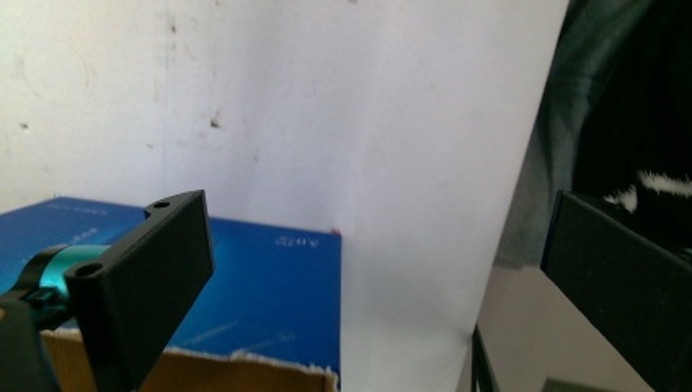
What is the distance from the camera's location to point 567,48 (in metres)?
0.407

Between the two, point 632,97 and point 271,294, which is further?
point 632,97

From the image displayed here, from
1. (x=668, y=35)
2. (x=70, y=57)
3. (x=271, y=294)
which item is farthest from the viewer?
(x=668, y=35)

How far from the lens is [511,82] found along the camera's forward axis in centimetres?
28.4

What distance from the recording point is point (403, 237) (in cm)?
31.8

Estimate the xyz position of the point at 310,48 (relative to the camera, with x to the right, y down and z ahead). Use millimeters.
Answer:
(-27, -115, 274)

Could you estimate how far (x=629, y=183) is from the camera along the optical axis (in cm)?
37.9

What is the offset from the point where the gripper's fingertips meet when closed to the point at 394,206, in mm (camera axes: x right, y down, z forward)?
(32, 2, 197)

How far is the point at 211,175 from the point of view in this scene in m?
0.300

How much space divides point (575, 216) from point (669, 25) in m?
0.388

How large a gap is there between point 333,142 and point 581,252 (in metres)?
0.227

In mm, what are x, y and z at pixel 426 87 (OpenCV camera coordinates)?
(64, -87, 284)

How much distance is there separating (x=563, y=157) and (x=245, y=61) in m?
0.364

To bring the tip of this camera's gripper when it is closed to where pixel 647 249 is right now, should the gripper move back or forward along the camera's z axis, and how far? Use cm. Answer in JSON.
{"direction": "back", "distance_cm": 4.5}

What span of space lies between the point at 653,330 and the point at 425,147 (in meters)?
0.239

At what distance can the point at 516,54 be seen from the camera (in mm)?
278

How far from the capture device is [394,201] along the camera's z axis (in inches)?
12.17

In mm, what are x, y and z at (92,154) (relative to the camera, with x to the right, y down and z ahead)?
(-212, -35, 293)

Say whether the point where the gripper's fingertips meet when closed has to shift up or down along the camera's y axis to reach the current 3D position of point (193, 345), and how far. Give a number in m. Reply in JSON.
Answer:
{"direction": "down", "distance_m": 0.059}

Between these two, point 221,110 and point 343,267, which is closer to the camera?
point 221,110

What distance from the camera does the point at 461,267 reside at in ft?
1.073

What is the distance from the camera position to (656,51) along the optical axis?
1.115ft

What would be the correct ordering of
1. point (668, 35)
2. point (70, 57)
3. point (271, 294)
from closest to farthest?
point (271, 294)
point (70, 57)
point (668, 35)

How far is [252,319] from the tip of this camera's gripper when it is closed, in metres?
0.104

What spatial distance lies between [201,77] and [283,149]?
0.084 metres

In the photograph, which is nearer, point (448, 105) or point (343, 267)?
point (448, 105)

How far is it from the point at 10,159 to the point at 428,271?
371 millimetres
